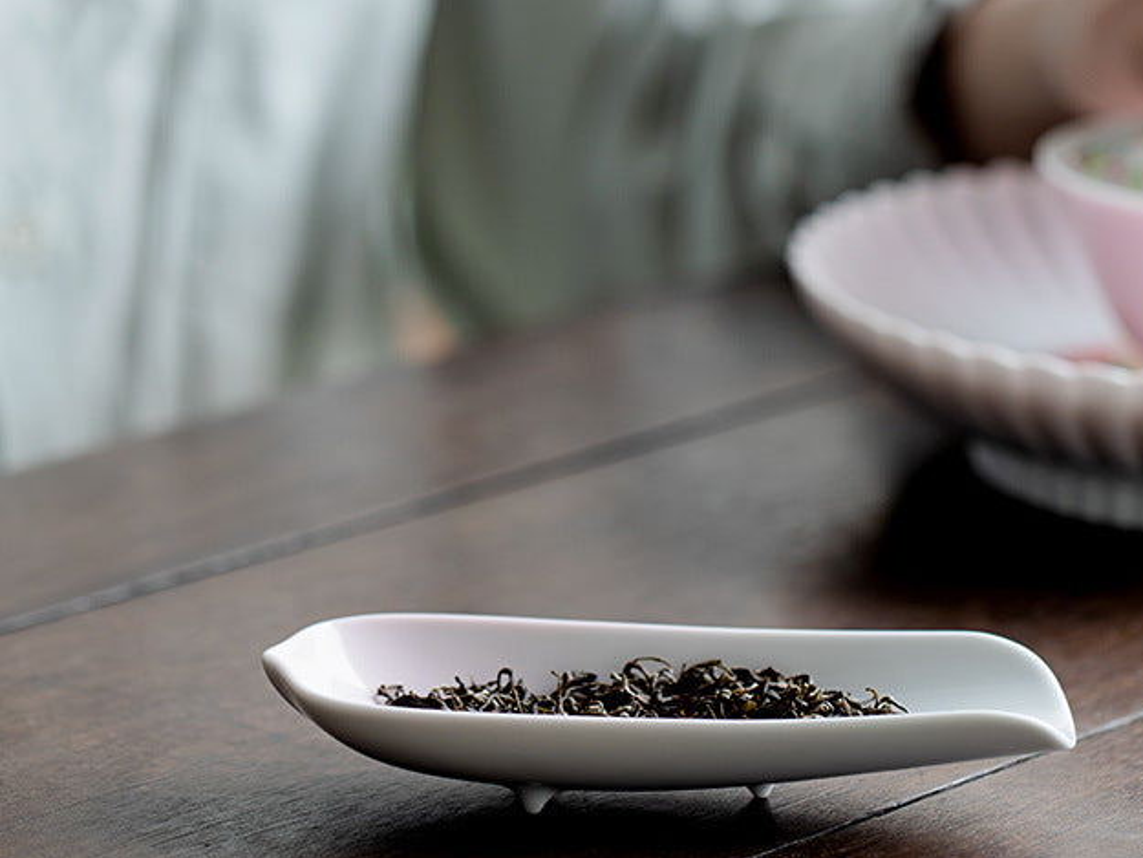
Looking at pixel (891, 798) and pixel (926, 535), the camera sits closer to pixel (891, 798).
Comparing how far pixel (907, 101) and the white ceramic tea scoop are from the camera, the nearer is the white ceramic tea scoop.
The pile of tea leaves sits 59 cm from the camera.
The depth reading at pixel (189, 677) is 65 cm.
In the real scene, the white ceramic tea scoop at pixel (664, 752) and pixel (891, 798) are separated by 5 cm, point to point.
